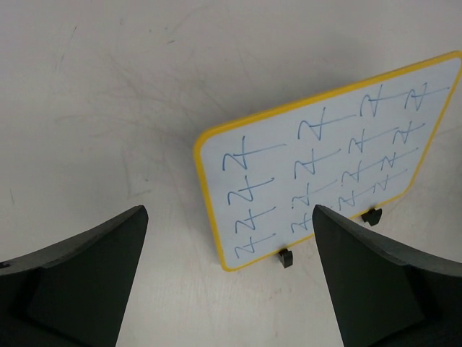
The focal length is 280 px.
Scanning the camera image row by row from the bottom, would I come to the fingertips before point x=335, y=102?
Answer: Yes.
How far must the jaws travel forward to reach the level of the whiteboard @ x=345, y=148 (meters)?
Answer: Approximately 0.132 m.
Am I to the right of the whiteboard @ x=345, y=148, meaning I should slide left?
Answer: No.
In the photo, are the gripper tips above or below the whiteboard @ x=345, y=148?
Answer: Below.
